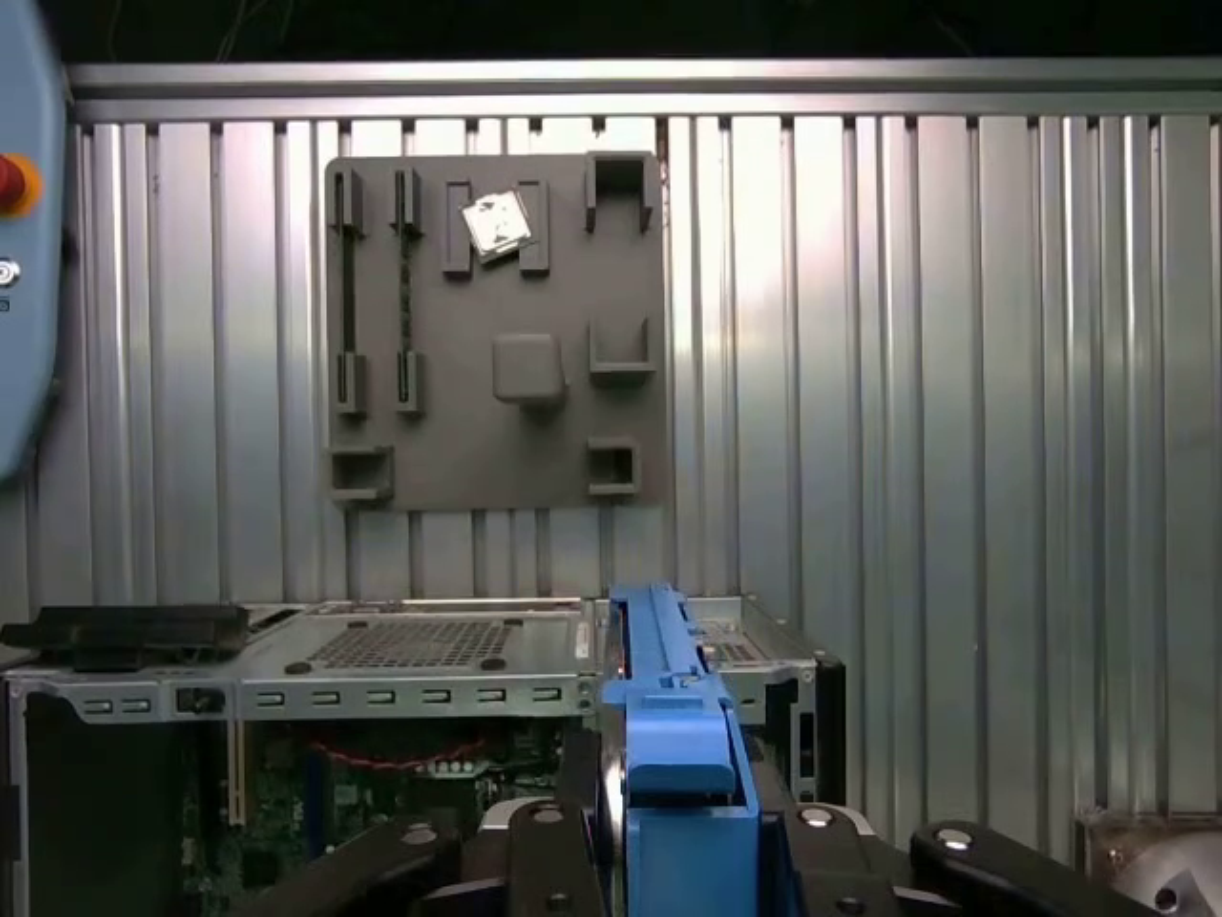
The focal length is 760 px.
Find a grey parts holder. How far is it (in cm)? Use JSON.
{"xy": [499, 383], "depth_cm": 32.8}
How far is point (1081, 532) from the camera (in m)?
0.48
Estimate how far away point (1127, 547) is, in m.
0.48
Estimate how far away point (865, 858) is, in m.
0.10
